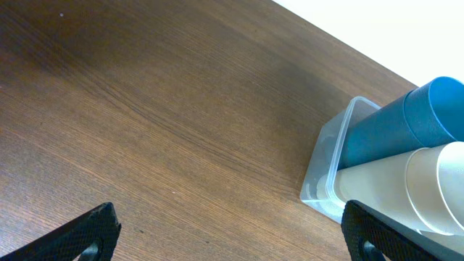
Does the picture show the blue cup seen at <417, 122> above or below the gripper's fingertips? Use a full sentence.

In the picture, the blue cup seen at <417, 122> is above the gripper's fingertips.

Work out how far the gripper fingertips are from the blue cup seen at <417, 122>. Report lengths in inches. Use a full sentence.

The blue cup seen at <417, 122> lies roughly 10.9 in from the fingertips.

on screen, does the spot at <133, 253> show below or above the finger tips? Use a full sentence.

The spot at <133, 253> appears below the finger tips in the photo.

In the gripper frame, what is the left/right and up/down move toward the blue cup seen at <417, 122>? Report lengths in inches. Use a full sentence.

The in-plane displacement from the gripper axis to the blue cup seen at <417, 122> amounts to 8.4 in right and 1.5 in down.

